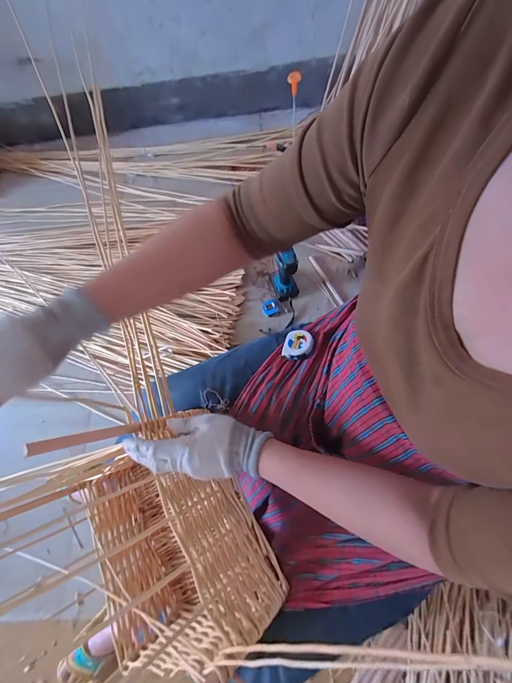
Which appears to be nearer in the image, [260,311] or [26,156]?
[260,311]

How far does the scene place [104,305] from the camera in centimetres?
29.7

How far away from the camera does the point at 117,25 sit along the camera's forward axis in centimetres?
97.9

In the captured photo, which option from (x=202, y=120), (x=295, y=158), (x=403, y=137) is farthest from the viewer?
(x=202, y=120)

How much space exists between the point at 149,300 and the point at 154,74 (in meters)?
1.340

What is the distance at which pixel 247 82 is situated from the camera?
124.1 cm

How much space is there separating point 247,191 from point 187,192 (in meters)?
0.967

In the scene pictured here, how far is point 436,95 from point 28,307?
46.88 inches

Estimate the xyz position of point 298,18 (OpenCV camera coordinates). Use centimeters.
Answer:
(15.8, -118.9, 110.7)

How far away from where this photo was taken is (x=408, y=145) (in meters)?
0.213

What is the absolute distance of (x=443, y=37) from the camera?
0.176 m

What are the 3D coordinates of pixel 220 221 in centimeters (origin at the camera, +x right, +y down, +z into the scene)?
(-3.9, -13.1, 32.8)

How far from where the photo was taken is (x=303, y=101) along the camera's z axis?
4.310 feet

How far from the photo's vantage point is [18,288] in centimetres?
102.4

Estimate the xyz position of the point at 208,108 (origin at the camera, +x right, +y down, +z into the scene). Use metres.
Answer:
(-0.206, -1.011, 1.301)

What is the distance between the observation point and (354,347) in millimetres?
424

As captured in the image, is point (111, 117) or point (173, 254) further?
point (111, 117)

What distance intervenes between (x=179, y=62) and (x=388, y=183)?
1.374 m

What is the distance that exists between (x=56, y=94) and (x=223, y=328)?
1.206 meters

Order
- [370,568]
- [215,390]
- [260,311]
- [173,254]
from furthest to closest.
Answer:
[260,311]
[215,390]
[370,568]
[173,254]

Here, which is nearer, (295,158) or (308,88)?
(295,158)

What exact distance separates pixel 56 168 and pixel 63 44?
0.404 meters

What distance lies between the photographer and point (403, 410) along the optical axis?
0.863 ft
